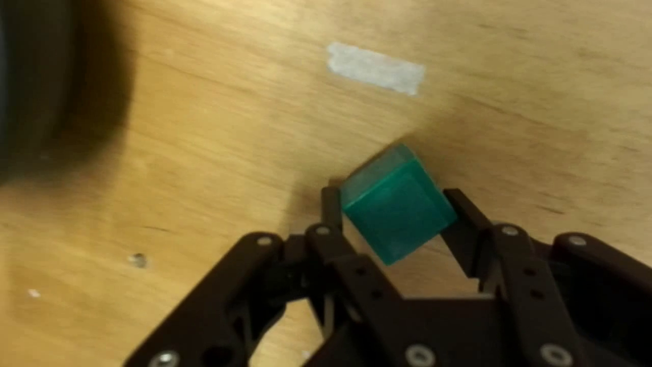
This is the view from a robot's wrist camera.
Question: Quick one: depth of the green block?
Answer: 14.7cm.

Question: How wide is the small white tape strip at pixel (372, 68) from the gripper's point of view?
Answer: 1.3cm.

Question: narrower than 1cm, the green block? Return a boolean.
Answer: False

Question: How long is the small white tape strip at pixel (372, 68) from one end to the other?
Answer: 4.0cm.

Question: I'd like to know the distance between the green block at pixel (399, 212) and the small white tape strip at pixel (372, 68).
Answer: 6.3cm.

